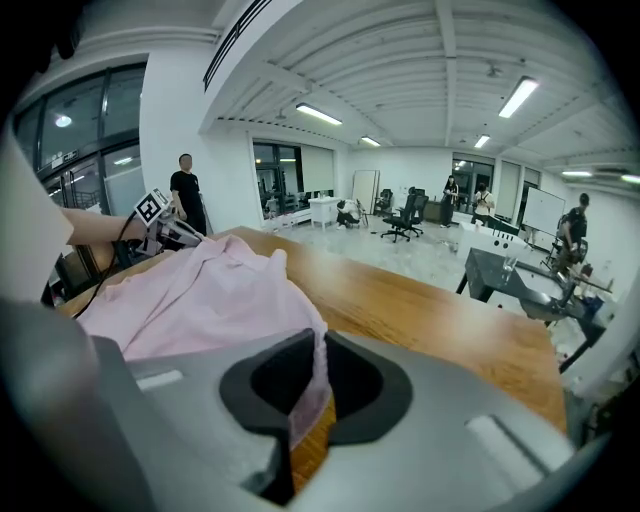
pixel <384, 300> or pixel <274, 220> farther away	Pixel <274, 220>
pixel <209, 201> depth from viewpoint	9 ft
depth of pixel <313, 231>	14 ft
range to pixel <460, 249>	7 ft
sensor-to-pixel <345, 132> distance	13 ft
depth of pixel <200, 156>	7 ft
